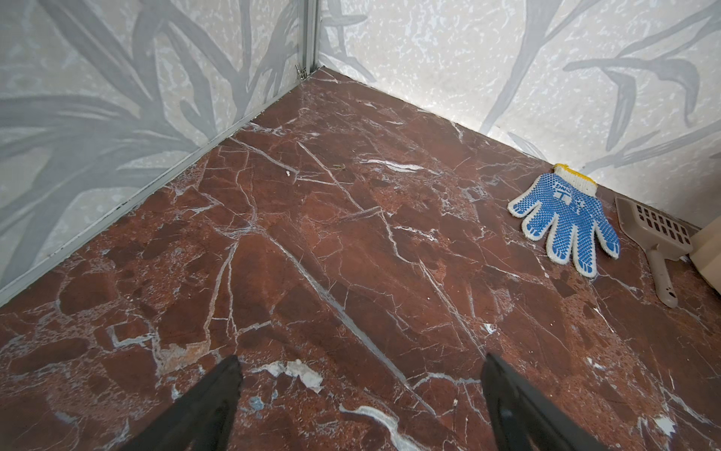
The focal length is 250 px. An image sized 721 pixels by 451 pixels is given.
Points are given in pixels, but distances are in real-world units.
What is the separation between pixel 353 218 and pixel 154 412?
0.224 metres

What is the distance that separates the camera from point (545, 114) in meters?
0.462

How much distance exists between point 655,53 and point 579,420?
0.484 metres

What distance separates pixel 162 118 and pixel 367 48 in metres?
0.378

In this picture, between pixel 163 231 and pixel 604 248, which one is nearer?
pixel 163 231

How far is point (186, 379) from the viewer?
7.25 inches

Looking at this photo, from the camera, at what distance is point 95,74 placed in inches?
9.44

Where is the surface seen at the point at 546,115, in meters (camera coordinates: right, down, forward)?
(0.343, -0.186, 0.463)

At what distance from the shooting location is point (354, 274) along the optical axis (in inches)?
10.23

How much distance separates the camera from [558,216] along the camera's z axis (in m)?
0.375

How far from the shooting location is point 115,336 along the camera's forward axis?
0.190m

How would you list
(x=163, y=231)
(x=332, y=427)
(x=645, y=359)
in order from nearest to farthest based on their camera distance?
(x=332, y=427), (x=163, y=231), (x=645, y=359)

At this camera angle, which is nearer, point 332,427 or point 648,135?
point 332,427

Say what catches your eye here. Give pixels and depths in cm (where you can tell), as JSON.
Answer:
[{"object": "blue dotted glove", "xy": [565, 223], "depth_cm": 37.1}, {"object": "beige scoop", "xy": [659, 250]}]

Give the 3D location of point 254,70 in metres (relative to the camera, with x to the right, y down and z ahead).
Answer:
(-0.178, -0.245, 0.430)

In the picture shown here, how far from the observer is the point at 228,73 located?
1.249 feet

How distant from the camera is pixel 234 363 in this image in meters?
0.090

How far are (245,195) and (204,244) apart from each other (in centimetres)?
6.9
